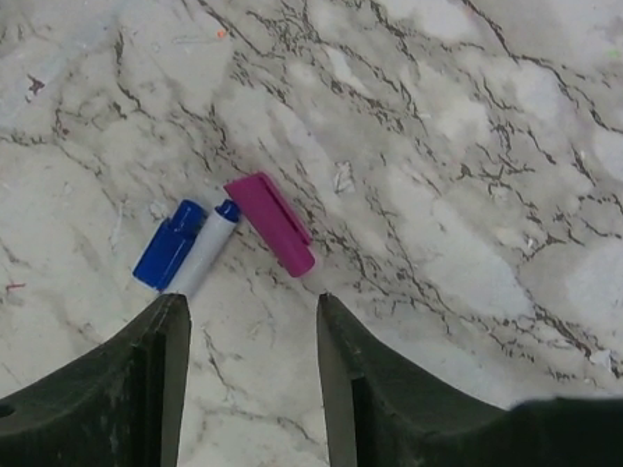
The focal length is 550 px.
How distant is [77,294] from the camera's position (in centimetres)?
20.7

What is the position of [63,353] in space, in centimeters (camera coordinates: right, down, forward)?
(-10.0, 4.8, 21.3)

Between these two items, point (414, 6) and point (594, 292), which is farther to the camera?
point (594, 292)

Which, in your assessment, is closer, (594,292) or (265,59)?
(265,59)

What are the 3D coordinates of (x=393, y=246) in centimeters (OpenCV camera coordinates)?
(3.0, 0.5, 20.4)

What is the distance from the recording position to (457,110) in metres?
0.19

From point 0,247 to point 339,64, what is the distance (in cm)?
14.4

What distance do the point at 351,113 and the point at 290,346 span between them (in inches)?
3.60

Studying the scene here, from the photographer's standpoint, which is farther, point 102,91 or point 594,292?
point 594,292

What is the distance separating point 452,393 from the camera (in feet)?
0.27

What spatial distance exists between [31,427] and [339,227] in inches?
5.91

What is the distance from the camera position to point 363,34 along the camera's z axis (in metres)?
0.19

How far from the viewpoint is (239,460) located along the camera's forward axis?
0.23 metres

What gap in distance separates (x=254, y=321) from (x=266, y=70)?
0.306ft

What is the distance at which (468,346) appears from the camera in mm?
215

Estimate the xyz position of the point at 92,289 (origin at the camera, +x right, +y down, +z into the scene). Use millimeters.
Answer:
(-85, 22, 206)

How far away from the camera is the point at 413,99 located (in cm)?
19.1

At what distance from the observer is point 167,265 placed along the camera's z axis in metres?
0.19

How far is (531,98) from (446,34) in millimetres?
37

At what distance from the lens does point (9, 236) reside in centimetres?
20.0

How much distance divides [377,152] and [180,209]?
0.07 meters
